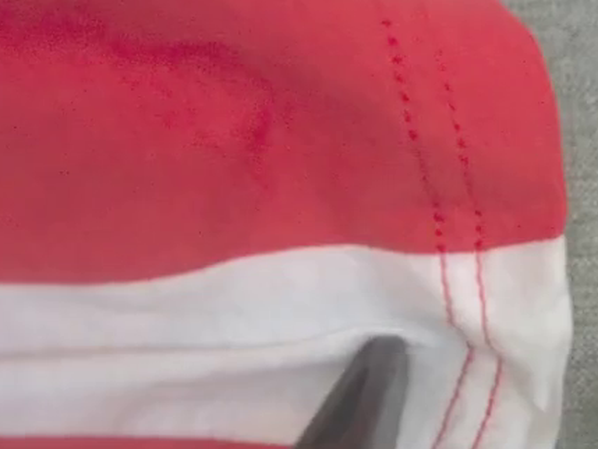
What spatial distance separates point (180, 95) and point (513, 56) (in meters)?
0.048

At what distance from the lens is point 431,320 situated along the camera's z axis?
9.7 cm

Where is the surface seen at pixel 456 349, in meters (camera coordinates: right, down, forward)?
(0.022, 0.018, 0.097)

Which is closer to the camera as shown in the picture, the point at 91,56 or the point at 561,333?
the point at 561,333

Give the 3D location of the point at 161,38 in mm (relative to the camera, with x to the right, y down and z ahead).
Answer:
(-18, -25, 106)

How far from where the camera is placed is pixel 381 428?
0.283 feet

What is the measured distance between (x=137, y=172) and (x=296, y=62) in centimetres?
2.8

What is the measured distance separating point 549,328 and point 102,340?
0.065m

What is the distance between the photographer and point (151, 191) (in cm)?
10.8

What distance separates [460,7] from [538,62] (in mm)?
13

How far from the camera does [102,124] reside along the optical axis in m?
0.109

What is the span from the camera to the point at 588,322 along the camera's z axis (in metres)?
0.089

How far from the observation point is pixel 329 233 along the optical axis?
0.335 ft

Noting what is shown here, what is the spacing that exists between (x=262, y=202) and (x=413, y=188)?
2.2 cm

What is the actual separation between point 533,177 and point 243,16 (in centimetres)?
4.4

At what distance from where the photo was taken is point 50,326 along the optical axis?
11.3 centimetres

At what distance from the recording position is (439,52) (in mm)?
94

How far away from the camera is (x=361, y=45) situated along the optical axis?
3.79 inches

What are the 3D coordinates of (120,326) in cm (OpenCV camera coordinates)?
(-2.5, 1.5, 11.0)
